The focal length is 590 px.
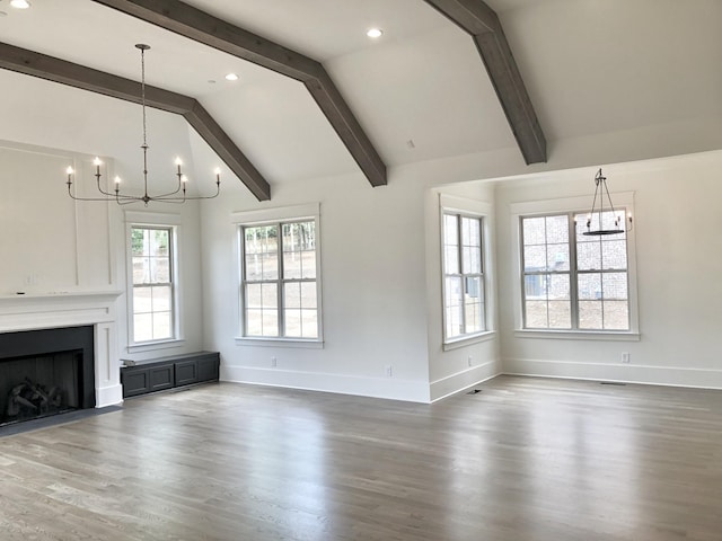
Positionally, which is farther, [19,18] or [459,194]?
[459,194]

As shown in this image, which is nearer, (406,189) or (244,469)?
(244,469)

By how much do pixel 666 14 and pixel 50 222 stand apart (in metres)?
6.27

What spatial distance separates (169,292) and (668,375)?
6.63 meters

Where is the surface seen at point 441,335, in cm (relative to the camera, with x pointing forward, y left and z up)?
(688, -94, -76)

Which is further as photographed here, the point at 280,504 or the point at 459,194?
the point at 459,194

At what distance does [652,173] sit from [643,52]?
2.76 metres

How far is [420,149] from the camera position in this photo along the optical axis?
6.60 metres

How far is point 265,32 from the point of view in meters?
5.12

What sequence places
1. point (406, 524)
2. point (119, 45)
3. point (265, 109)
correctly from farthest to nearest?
point (265, 109) > point (119, 45) > point (406, 524)

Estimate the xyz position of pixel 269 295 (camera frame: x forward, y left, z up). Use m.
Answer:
(8.20, 1.28, -0.35)

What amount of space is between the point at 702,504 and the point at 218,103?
6.09 m

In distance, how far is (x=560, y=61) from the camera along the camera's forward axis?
518 centimetres

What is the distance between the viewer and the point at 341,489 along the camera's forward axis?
3.99 meters

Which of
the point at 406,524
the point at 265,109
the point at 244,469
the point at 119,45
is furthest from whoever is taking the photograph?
the point at 265,109

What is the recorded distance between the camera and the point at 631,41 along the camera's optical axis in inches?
190

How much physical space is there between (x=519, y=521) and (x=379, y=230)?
416 cm

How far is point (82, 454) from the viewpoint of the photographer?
4984 millimetres

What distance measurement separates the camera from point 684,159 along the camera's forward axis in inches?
258

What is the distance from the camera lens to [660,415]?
18.9 feet

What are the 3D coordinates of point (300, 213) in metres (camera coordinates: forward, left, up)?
(7.70, 0.79, 0.74)

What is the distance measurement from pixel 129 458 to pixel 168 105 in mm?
3897

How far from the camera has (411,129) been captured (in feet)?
20.9
